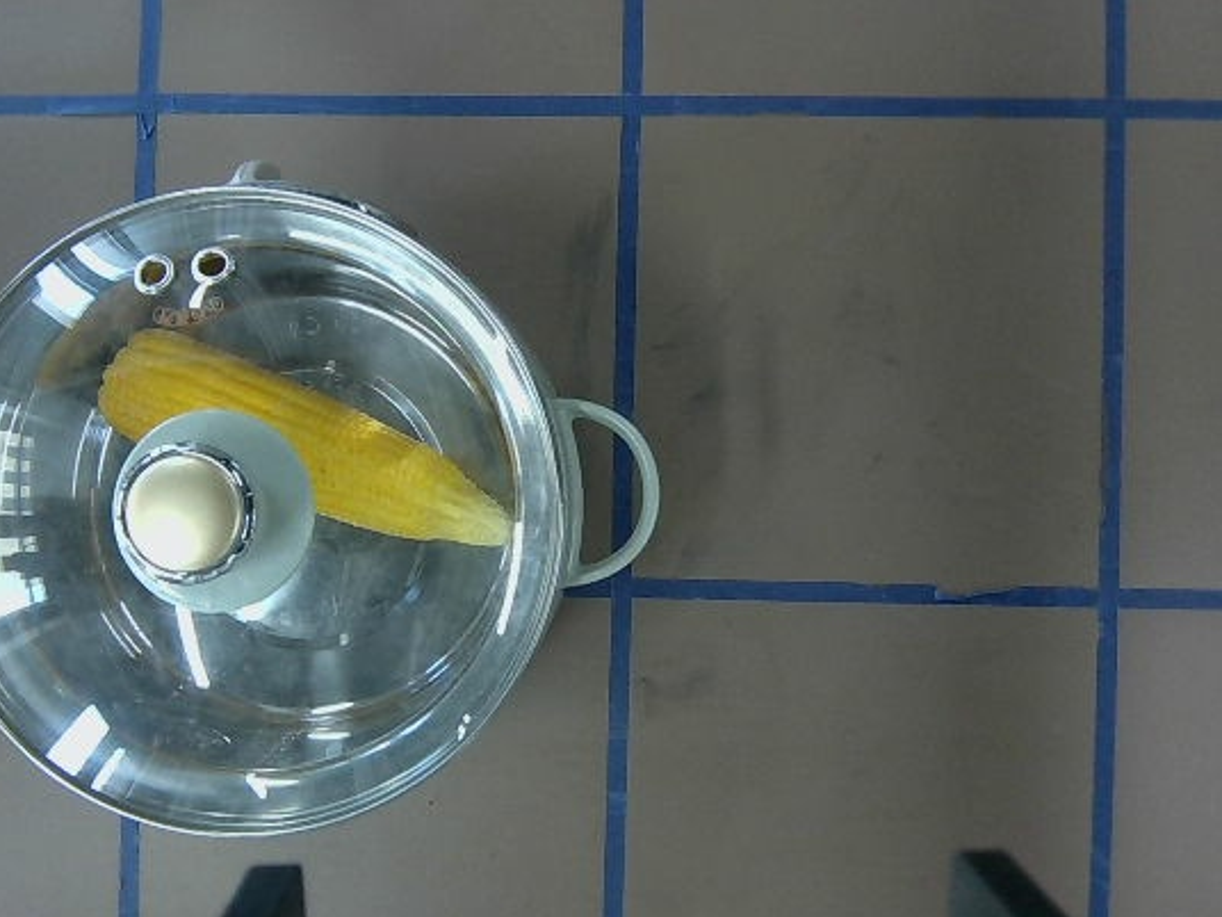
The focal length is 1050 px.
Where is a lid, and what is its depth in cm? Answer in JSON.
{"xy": [379, 671], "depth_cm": 47.9}
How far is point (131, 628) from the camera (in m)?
0.457
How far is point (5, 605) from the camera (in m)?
0.413
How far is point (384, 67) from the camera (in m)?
0.523
